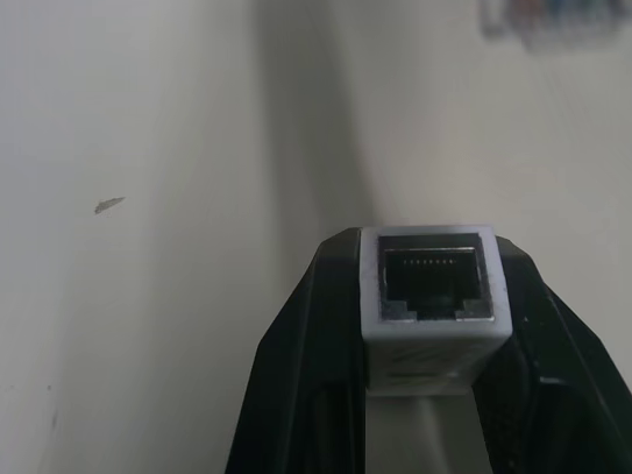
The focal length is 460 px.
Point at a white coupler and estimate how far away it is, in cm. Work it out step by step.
Pixel: (435, 292)
Edge pixels: (361, 312), (509, 309)
Apparent size = sqrt((509 - 361)^2 + (312 - 309)^2) = 148 px
Physical size ≈ 2.1 cm
Distance from the camera = focal length * physical size / apparent size = 460 * 2.1 / 148 = 6.5 cm
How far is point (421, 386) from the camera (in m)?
0.081
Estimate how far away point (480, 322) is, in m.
0.064
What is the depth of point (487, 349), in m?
0.068
